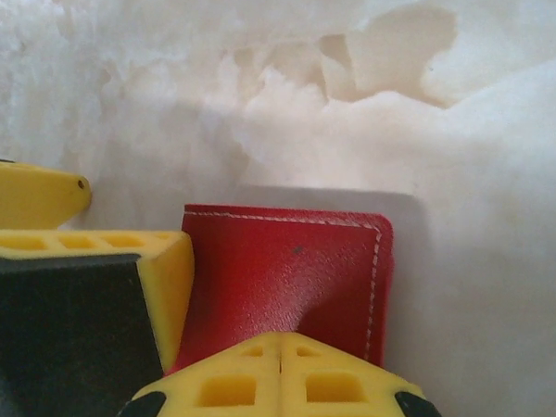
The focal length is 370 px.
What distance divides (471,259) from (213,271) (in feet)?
0.241

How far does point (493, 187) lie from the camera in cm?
8.3

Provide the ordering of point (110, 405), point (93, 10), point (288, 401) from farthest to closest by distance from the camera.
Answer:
point (93, 10), point (110, 405), point (288, 401)

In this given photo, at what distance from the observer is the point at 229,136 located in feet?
0.438

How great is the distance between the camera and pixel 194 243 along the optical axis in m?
0.123

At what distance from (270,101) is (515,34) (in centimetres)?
7.0

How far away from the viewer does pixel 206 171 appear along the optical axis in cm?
13.9

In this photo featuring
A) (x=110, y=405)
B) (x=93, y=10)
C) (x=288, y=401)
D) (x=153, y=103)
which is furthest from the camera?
(x=93, y=10)

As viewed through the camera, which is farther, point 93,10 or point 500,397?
point 93,10

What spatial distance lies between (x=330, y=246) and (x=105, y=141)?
5.56 inches

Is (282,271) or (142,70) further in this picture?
(142,70)

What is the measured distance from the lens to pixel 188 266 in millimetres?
115

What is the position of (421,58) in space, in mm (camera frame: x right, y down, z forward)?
(38, -39, 95)

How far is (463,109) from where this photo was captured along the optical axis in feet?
0.290

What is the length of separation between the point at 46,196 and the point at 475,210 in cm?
18.1

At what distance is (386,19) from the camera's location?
10.2 cm

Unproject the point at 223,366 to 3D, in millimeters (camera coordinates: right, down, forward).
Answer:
(-11, 32, 73)

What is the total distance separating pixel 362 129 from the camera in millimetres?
103

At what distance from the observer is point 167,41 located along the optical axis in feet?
0.525

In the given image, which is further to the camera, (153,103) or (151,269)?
(153,103)

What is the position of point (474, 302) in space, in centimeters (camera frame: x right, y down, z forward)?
(4.6, 2.2, 8.3)

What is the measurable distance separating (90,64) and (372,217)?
18.5 centimetres

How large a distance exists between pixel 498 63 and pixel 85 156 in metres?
0.189
